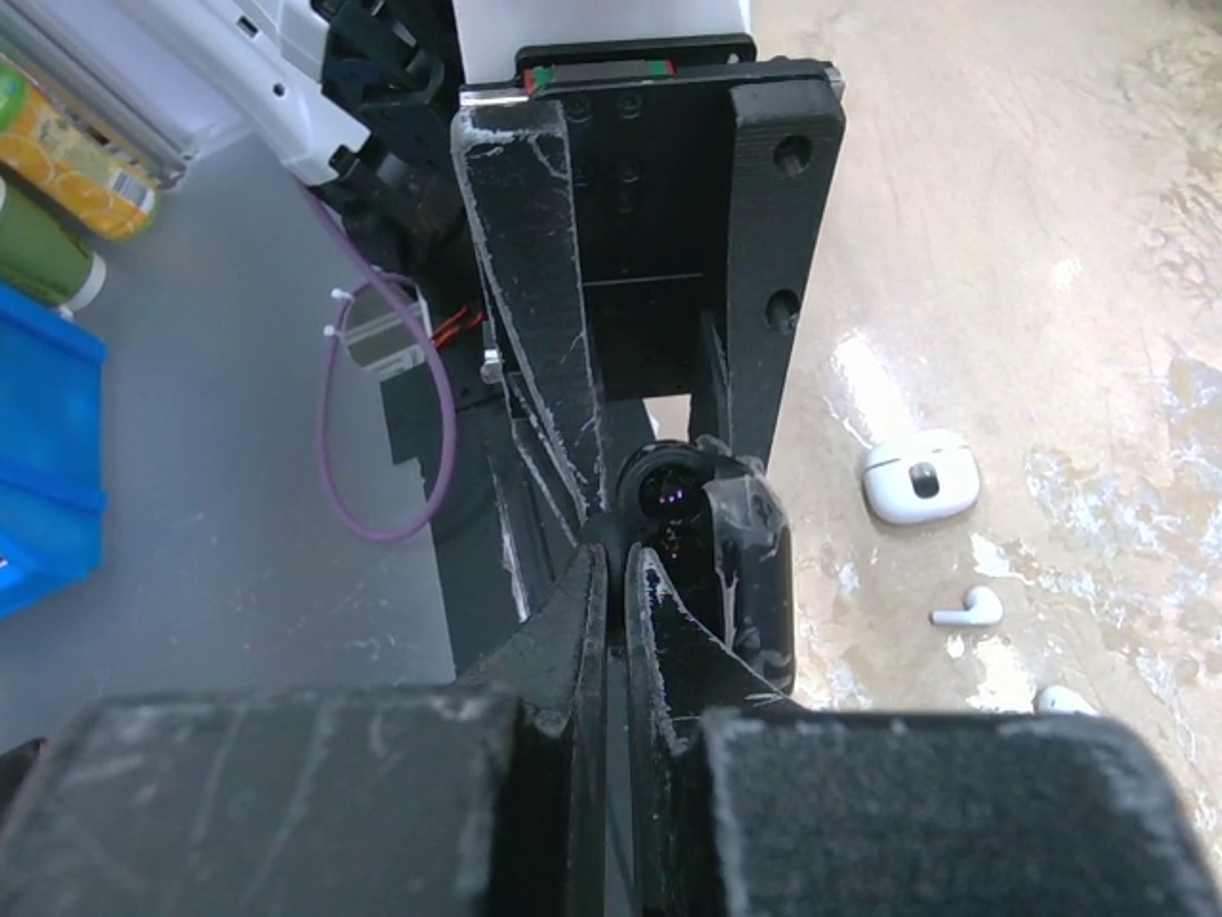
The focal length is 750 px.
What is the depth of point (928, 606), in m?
0.372
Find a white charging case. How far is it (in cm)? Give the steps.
Position in the image: (923, 476)
Endpoints: (865, 491), (974, 464)
Span in the image = √((974 − 865)² + (491 − 464)²) = 112 px
True span ≈ 5.4 cm
Depth = focal length × true span / span in the image = 750 × 5.4 / 112 = 36.2 cm
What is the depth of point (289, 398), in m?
0.536
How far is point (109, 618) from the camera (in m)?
0.517
